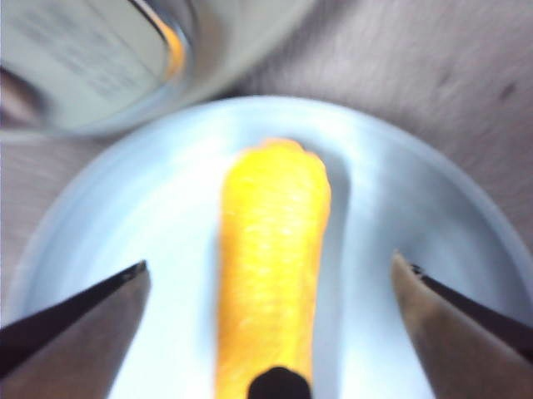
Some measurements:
Report the plate at pixel <143, 203>'s offset above or below the gripper's aim line in the gripper's frame. Reply in plain English.
=> Target offset 1.0 cm up.
Is the plate at pixel <143, 203> to the gripper's left or to its right? Reply in plain English.
=> Left, judging by the image.
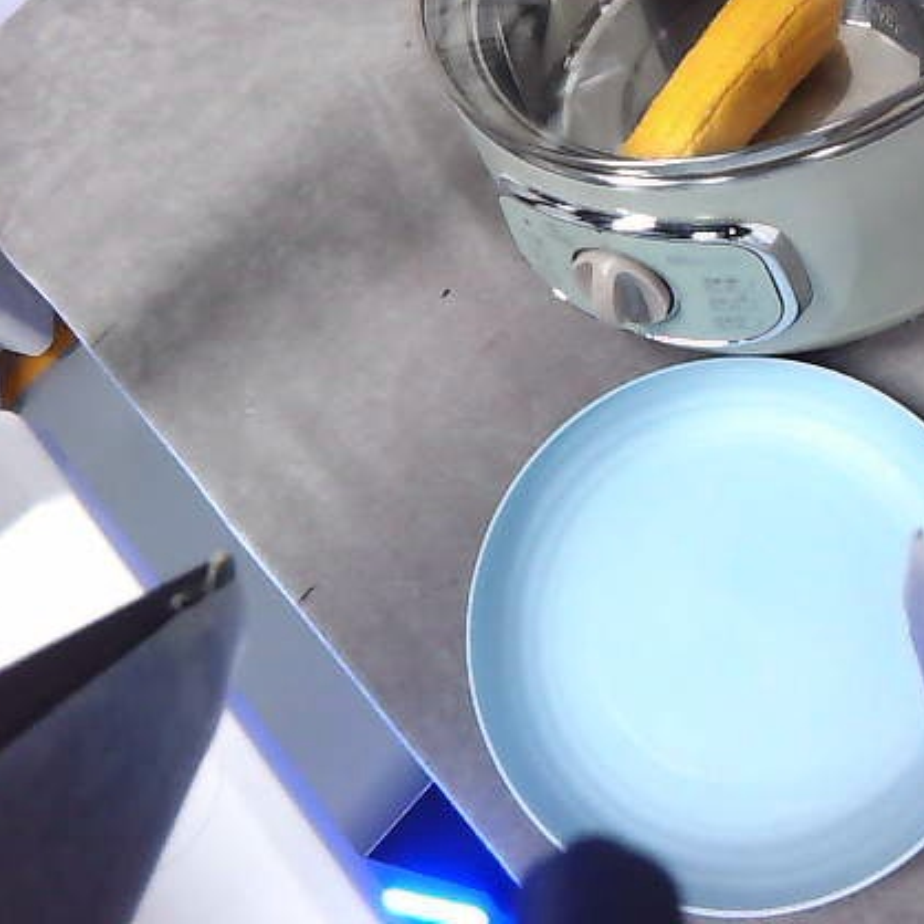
Report the light-blue plate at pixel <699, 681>'s offset above or below the gripper's aim line in the gripper's frame. Reply in plain English.
=> Target offset 16.2 cm down.
Is the corn to the gripper's left or to its right? Reply in plain English.
=> Right, judging by the image.
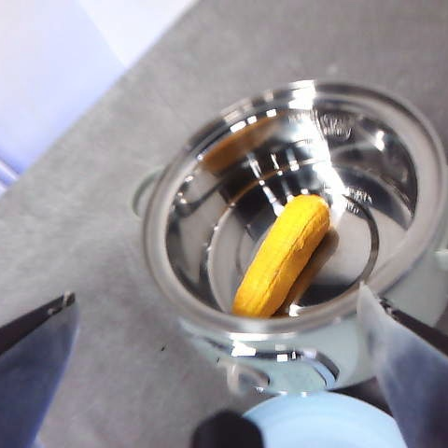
Report the light-blue plate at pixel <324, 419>'s offset above or below the gripper's aim line in the gripper's frame. Reply in plain English.
=> Target offset 19.4 cm down.
Is the light-blue plate to the gripper's left or to its right? Reply in plain English.
=> Right, judging by the image.
